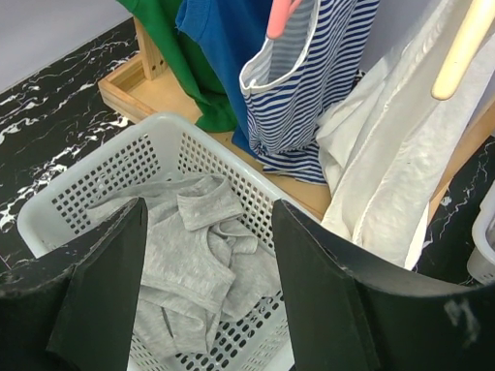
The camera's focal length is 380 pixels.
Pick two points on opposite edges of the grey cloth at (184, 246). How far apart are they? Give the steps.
Physical size ≈ 21.8 cm
Edge pixels: (159, 182), (217, 327)
Size in pixels = √((217 - 159)² + (327 - 182)²) = 156 px
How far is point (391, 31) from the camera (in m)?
0.676
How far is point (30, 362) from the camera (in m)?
0.060
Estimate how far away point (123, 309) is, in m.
0.113
